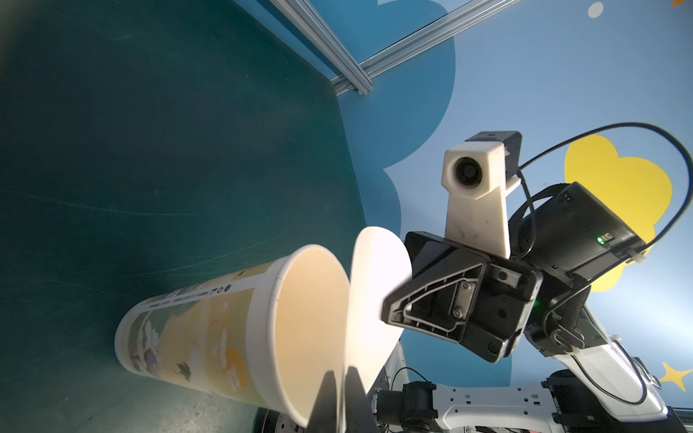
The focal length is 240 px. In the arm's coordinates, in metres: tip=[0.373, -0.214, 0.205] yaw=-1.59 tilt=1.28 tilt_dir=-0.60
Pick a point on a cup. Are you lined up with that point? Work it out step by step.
Cup: pixel (209, 322)
Spot straight below the gripper: (174, 363)
Error right in the image ≈ -0.012 m (as if seen from straight overhead; perspective puts the point's pixel right of the landing spot)
Error up in the image ≈ 0.018 m
Image right, in the arm's axes = (cos(yaw), sin(yaw)) = (cos(-1.59), sin(-1.59)) = (-0.019, -1.000)
Image up, in the arm's axes = (-sin(yaw), cos(yaw)) = (1.000, -0.019)
Move = error right × image right + error up × image up = -0.012 × (-0.019, -1.000) + 0.018 × (1.000, -0.019) = (0.018, 0.012) m
Target = tip + move = (0.373, -0.214) + (0.018, 0.012) = (0.391, -0.202) m
Distance to move = √(0.018² + 0.012²) = 0.022 m
Lined up (within 0.02 m)? 0.022 ≥ 0.02, so no
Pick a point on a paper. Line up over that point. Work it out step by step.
Paper: pixel (374, 300)
Spot straight below the gripper: (174, 363)
Error right in the image ≈ 0.043 m
Error up in the image ≈ 0.031 m
Image right, in the arm's axes = (cos(yaw), sin(yaw)) = (cos(-1.59), sin(-1.59)) = (-0.019, -1.000)
Image up, in the arm's axes = (-sin(yaw), cos(yaw)) = (1.000, -0.019)
Move = error right × image right + error up × image up = 0.043 × (-0.019, -1.000) + 0.031 × (1.000, -0.019) = (0.030, -0.044) m
Target = tip + move = (0.373, -0.214) + (0.030, -0.044) = (0.403, -0.258) m
Distance to move = √(0.030² + (-0.044)²) = 0.053 m
Lined up already (within 0.02 m)? 0.053 ≥ 0.02, so no
